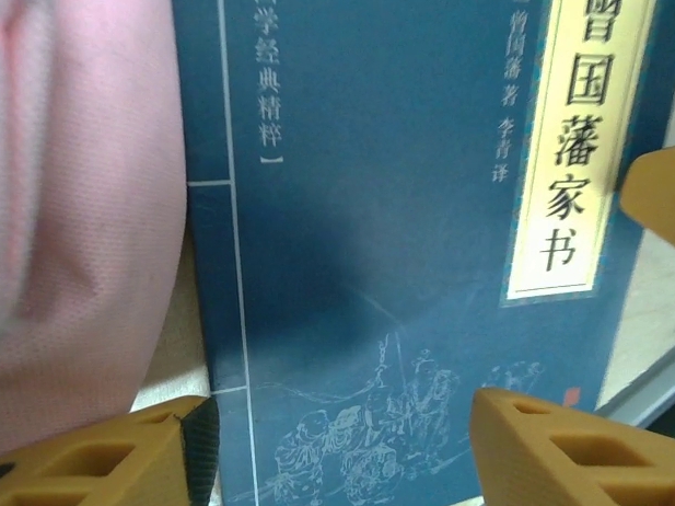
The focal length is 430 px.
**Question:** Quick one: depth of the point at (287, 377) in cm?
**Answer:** 11.4

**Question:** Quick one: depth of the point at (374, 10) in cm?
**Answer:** 9.3

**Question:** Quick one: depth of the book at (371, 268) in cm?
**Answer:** 11.3

